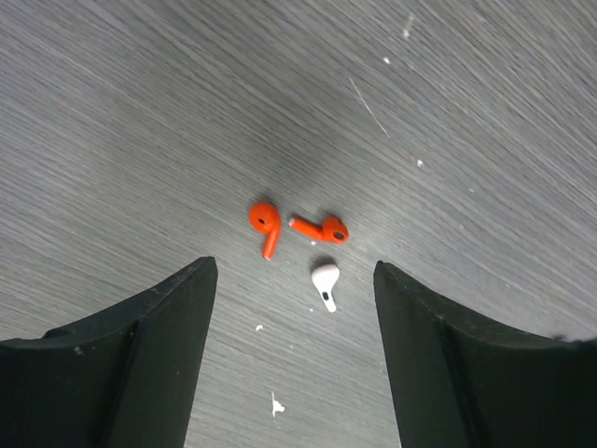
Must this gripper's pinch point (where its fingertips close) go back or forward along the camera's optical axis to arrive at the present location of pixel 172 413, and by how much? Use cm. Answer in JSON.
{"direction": "back", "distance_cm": 5.1}

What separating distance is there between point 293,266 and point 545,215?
154 millimetres

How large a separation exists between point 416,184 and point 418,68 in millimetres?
59

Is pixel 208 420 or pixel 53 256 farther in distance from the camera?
pixel 208 420

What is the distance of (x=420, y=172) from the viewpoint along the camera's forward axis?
20.0cm

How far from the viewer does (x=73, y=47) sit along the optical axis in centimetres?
16.2

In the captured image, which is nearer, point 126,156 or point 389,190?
point 126,156

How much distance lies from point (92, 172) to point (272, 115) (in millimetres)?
95

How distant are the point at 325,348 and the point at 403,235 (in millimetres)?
90

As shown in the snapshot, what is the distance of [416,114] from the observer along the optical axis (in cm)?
18.8

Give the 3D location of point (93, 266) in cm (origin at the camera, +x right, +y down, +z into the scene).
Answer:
(-11.4, 2.3, 20.2)

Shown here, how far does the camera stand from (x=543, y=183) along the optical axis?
0.209 meters

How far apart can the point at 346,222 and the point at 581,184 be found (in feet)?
0.462

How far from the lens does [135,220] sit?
195mm

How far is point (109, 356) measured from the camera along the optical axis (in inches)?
2.59

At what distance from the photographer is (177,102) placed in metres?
0.175

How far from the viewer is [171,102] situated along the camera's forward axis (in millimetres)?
174

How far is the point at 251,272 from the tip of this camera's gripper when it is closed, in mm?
68

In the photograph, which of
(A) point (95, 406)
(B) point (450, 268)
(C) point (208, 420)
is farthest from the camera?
(C) point (208, 420)

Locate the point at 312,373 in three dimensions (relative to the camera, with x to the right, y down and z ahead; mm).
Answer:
(10, 100, 246)

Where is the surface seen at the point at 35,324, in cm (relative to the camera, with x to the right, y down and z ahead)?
(-15.4, 5.8, 21.2)

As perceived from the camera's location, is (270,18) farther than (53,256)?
No

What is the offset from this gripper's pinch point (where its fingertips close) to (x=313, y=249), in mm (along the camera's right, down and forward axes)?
(11, -3, 62)

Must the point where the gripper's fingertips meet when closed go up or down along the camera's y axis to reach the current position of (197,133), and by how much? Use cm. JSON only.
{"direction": "up", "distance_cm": 6.3}

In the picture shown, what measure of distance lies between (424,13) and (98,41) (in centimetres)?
15.1

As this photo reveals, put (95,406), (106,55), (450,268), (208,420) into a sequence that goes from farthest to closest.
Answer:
1. (208,420)
2. (450,268)
3. (106,55)
4. (95,406)

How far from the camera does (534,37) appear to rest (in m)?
0.179
